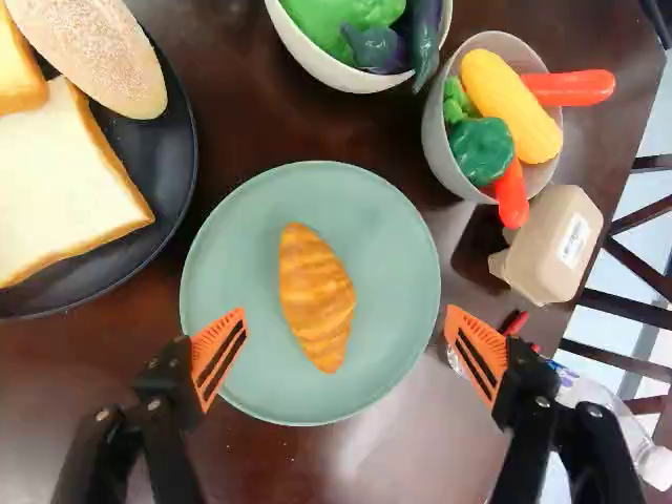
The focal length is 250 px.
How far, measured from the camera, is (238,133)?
23.0 centimetres

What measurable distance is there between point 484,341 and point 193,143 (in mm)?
251

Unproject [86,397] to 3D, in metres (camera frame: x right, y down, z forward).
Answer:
(-0.216, 0.112, 0.199)

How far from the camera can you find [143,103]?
0.176 metres

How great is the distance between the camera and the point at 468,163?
0.237 metres

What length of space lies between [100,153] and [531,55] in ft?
1.337

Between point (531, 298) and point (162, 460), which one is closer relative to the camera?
point (162, 460)

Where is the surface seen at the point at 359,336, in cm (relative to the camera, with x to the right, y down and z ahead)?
(1.4, 8.0, 27.2)

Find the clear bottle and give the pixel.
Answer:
[626, 422]

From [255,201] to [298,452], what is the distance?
0.260 m

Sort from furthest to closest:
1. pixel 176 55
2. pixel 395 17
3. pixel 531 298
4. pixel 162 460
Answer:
pixel 531 298
pixel 176 55
pixel 395 17
pixel 162 460

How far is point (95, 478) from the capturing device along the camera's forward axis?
0.078 m

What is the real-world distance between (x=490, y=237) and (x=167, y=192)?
0.366 metres

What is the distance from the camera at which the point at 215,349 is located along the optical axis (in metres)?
0.136

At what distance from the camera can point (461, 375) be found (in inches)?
12.53

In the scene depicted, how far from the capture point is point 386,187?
258mm

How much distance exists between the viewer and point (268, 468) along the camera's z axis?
0.831ft

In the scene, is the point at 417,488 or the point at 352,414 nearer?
the point at 352,414
